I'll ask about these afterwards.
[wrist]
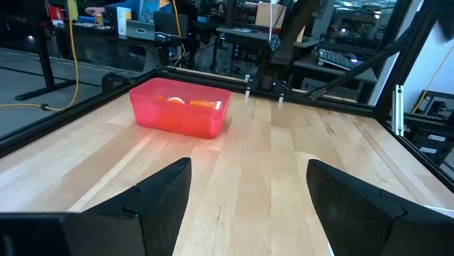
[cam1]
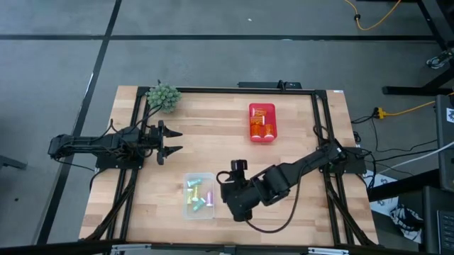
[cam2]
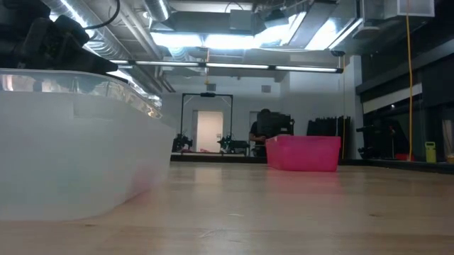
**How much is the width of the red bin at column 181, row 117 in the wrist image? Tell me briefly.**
Maybe 18.0 cm.

